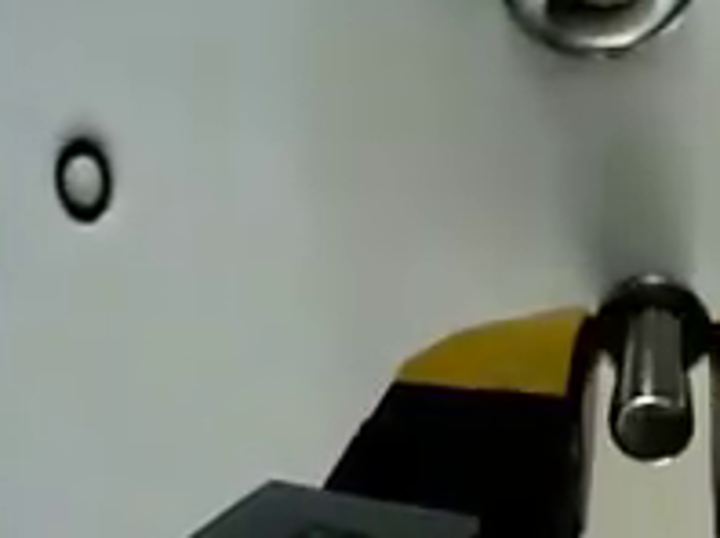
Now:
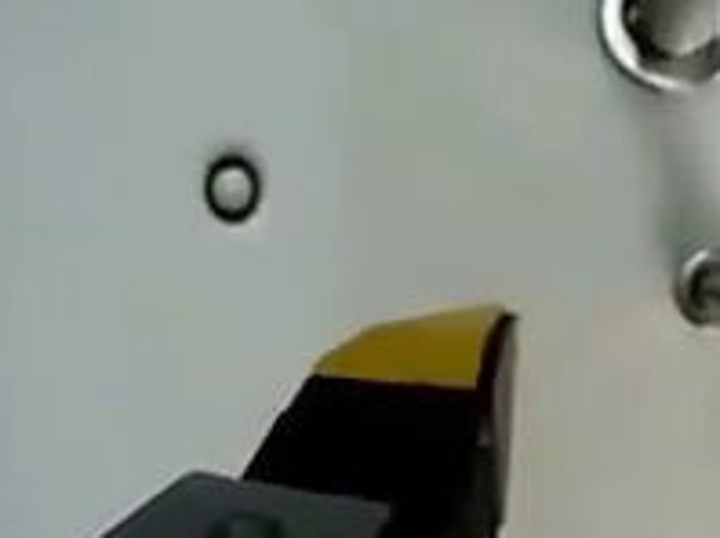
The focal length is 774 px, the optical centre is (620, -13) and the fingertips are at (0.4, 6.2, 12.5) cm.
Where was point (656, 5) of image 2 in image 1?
out of view
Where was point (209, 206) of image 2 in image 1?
[61, 201]
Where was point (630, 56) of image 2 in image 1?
[540, 12]
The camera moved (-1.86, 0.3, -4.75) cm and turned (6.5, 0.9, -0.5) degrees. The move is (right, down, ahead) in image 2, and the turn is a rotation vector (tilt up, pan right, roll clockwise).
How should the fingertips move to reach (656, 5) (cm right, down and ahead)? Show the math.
Match in image 1: out of view, so can't triangulate
Estimated depth ≈ 16.0 cm
Right of the camera = (x - centre x) · depth / focal length = (656 - 620) · 16.0 / 774 = 0.7 cm
Down from the camera = (y - centre y) · depth / focal length = (5 - (-13)) · 16.0 / 774 = 0.4 cm
From the fingertips = (right, down, depth) - fingertips = (0.7, 0.4, 16.0) - (0.4, 6.2, 12.5) = (0.3, -5.8, 3.5) cm
Would the fingertips close on that exact spot? no
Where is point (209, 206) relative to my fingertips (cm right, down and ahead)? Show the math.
Match in image 1: (61, 201)
Lens distortion: too large to triangulate
Estimated depth ≈ 18.2 cm
Right of the camera ≈ -11.1 cm
Down from the camera ≈ 5.9 cm
From the fingertips = (right, down, depth) - fingertips = (-11.1, 5.9, 18.2) - (0.4, 6.2, 12.5) = (-11.5, -0.3, 5.7) cm
Would the fingertips close on that exact spot? no
